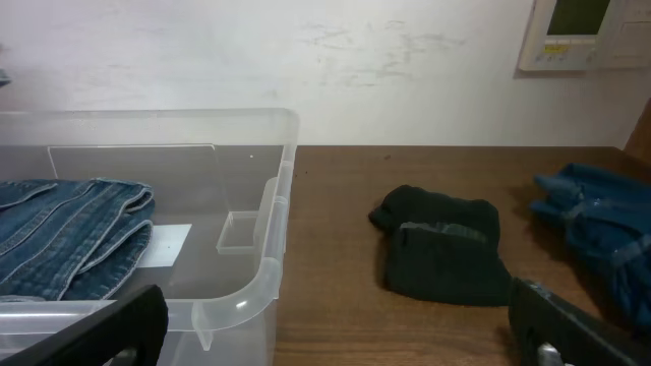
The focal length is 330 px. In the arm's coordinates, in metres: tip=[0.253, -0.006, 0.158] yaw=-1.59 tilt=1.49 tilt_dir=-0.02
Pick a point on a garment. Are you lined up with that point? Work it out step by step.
Garment: pixel (444, 267)
Going straight down, the gripper lands: below the picture
Offset right in the picture ≈ 0.112 m
Offset up in the picture ≈ 0.165 m
Picture right, in the arm's axes = (cos(yaw), sin(yaw)) = (cos(-1.59), sin(-1.59)) = (-0.019, -1.000)
Picture up, in the arm's axes = (-sin(yaw), cos(yaw)) = (1.000, -0.019)
Move = offset right · picture right + offset up · picture up = 0.112 · (-0.019, -1.000) + 0.165 · (1.000, -0.019) = (0.163, -0.115) m
New position = tip + move = (0.253, -0.006) + (0.163, -0.115) = (0.416, -0.121) m
Distance to move = √(0.163² + (-0.115)²) = 0.199 m
Lined up (within 0.02 m)? 0.199 ≥ 0.02, so no
